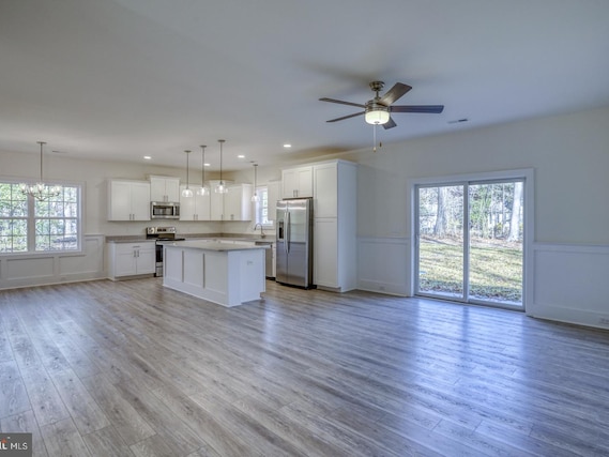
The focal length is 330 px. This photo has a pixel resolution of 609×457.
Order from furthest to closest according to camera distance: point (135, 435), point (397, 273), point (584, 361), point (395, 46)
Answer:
point (397, 273) > point (584, 361) > point (395, 46) > point (135, 435)

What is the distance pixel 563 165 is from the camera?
448 centimetres

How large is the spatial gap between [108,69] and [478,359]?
4465 millimetres

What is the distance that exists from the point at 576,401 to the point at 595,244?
8.59ft

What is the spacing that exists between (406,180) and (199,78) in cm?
395

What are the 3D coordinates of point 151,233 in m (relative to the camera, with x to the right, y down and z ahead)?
(-3.85, 0.13, 8.37)

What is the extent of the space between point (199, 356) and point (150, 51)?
2.81m

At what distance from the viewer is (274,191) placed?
307 inches

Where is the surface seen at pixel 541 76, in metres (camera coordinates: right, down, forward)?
(2.31, -1.48, 3.29)

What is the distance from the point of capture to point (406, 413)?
7.78 ft

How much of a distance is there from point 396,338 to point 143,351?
9.00 ft

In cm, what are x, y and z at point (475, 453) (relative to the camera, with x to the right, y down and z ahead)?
(101, 132, 198)

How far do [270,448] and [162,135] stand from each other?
16.0ft

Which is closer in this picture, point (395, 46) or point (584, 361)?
point (395, 46)

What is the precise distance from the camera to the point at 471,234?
544 cm

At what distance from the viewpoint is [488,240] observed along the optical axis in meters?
5.27

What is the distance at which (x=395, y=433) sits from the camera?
84.8 inches

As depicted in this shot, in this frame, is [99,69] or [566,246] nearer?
[99,69]

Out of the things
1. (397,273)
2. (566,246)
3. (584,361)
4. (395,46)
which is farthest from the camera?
(397,273)

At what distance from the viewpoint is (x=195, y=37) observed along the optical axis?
2.56 metres

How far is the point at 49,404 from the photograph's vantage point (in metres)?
2.45

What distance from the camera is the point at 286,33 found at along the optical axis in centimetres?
251

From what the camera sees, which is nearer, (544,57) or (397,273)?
(544,57)
